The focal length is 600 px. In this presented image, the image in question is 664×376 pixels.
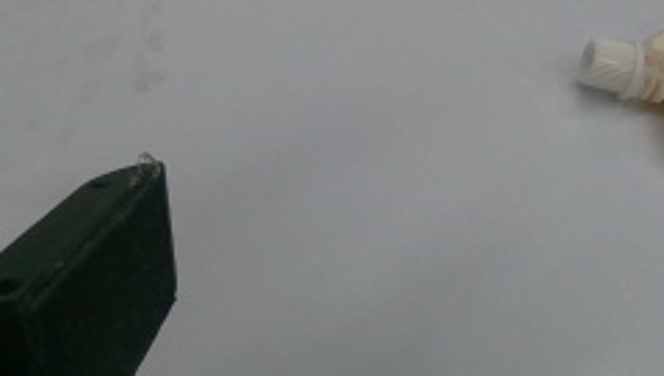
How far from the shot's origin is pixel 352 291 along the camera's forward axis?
0.17 metres

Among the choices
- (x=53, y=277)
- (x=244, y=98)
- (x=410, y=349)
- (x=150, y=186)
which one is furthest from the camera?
(x=244, y=98)

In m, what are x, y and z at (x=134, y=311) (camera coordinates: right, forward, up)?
(-0.027, 0.085, -0.017)

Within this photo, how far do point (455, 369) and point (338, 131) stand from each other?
90 mm

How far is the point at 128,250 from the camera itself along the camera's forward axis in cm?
8.3

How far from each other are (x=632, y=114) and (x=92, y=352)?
0.641ft

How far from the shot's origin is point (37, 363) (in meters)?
0.07

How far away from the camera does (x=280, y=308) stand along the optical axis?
17.2 cm

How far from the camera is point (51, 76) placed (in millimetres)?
235

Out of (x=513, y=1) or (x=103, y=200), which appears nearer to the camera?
(x=103, y=200)

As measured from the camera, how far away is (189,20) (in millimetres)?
252

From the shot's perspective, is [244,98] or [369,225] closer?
[369,225]

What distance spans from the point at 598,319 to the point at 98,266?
5.42 inches

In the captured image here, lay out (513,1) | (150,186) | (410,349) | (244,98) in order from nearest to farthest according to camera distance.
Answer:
(150,186)
(410,349)
(244,98)
(513,1)

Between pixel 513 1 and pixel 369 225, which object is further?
pixel 513 1

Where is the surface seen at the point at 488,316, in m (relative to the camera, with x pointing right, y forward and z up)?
(0.044, 0.167, -0.036)

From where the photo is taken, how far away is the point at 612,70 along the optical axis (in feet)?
0.66

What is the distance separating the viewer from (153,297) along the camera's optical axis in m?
0.09

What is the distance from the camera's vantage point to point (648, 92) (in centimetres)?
20.2

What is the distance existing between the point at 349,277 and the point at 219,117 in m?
0.08

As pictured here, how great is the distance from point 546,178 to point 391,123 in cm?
5.6

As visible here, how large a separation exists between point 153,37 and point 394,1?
0.333 ft

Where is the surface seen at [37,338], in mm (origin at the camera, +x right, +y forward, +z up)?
(-31, 65, -16)
